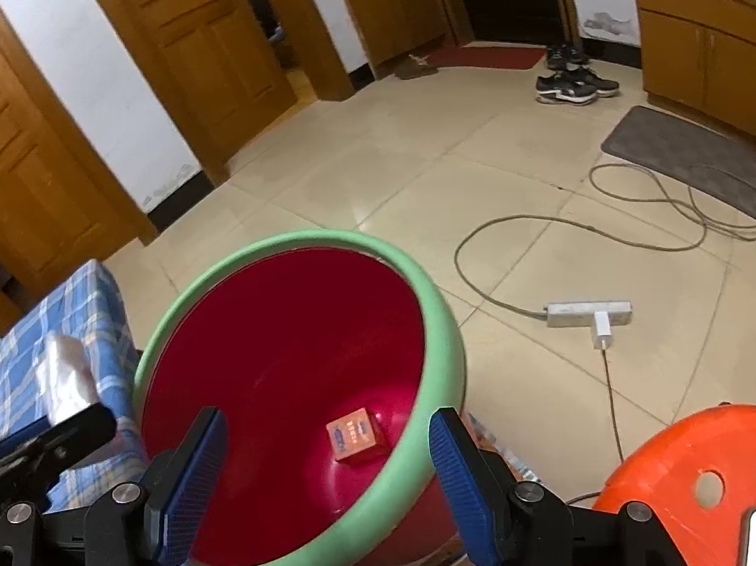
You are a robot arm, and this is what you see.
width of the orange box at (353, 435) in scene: 50 millimeters
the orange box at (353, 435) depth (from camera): 399 millimeters
